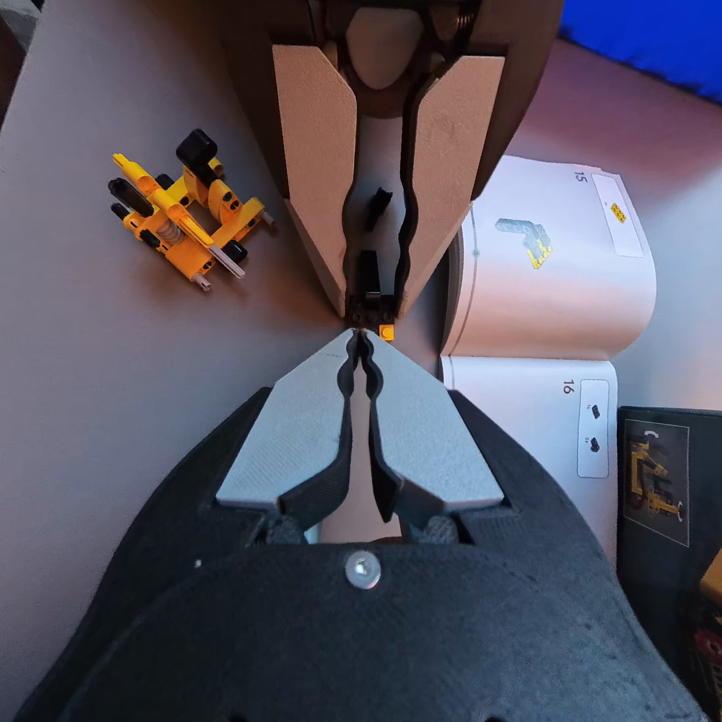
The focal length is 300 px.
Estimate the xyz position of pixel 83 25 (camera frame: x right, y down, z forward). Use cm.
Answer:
(-14.8, -17.9, 16.2)

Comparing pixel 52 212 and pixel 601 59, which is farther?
pixel 601 59

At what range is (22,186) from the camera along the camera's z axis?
15.4 centimetres

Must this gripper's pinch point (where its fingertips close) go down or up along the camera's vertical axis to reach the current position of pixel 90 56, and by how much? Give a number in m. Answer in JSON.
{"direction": "up", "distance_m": 0.148}

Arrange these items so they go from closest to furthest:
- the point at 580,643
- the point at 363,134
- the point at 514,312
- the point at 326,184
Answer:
the point at 580,643
the point at 326,184
the point at 514,312
the point at 363,134

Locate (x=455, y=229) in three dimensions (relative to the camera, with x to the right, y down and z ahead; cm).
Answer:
(3.9, -5.4, 12.6)

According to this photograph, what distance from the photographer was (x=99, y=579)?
0.146 m

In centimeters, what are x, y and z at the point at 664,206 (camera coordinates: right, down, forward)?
(18.7, -9.5, 18.7)

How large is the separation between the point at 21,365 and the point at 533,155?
11.80 inches

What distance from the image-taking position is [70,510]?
14.6 centimetres

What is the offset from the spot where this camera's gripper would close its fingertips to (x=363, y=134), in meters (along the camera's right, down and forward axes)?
(0.002, -0.115, 0.020)

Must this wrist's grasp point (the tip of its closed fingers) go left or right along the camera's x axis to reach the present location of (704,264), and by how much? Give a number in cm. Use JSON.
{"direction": "right", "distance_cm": 21.3}

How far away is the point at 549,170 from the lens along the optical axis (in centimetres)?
16.2

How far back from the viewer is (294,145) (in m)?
0.101

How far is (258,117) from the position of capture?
96 mm

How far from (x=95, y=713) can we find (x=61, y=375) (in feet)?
0.546

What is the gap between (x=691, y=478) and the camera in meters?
0.135

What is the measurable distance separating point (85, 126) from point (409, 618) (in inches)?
9.79

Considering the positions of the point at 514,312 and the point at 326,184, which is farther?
the point at 514,312

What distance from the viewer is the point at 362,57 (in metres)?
0.107

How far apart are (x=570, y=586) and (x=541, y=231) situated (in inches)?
5.92

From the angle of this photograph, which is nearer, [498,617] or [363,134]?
[498,617]

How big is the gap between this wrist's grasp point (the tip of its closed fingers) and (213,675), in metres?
0.127

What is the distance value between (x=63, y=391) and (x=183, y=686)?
0.555 ft

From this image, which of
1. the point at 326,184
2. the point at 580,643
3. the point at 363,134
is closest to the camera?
the point at 580,643

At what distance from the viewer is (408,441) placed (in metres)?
0.078
